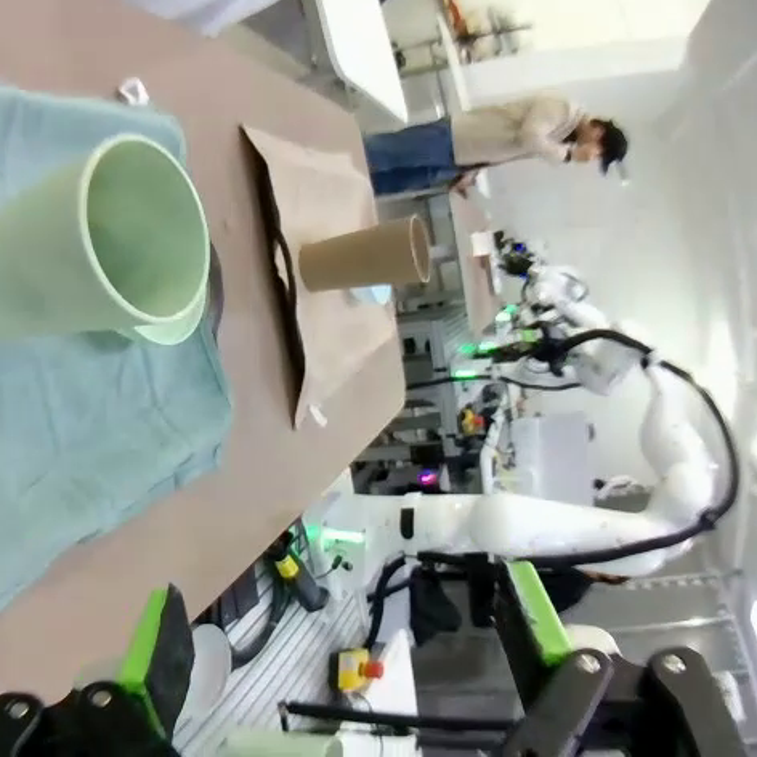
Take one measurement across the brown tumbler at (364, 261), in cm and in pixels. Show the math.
Real size ≈ 6.9 cm
Endpoints: (360, 231), (367, 284)
Size in the image = √((367 − 360)² + (284 − 231)²) = 53 px
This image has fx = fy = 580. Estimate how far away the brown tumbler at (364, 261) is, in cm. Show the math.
Depth = focal length × real size / size in the image = 580 × 6.9 / 53 = 75.5 cm
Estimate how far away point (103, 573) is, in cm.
41.4
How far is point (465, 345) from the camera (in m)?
2.52
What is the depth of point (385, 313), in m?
1.04
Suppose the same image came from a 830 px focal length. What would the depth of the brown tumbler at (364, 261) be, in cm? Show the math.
Depth = focal length × real size / size in the image = 830 × 6.9 / 53 = 108.1 cm
